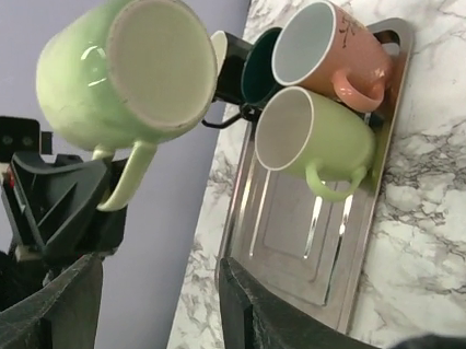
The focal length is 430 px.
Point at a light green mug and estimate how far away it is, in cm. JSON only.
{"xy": [126, 77], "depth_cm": 21.1}
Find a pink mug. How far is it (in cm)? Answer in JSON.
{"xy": [326, 54], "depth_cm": 37.2}
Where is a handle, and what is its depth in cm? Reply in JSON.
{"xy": [143, 152], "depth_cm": 24.2}
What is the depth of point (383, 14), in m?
0.455
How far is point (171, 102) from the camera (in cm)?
22.5
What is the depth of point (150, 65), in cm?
21.7
